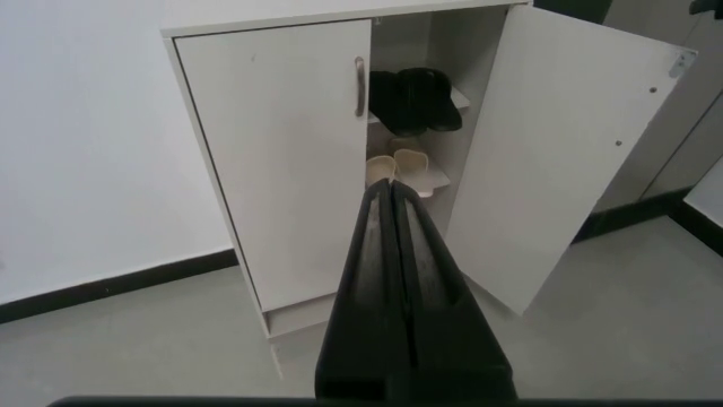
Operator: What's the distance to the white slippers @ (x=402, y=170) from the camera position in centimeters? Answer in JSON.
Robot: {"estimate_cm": 91.9}
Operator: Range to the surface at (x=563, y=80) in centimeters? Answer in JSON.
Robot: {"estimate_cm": 56.3}
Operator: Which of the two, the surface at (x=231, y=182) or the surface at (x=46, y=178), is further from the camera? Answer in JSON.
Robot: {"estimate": "surface at (x=46, y=178)"}
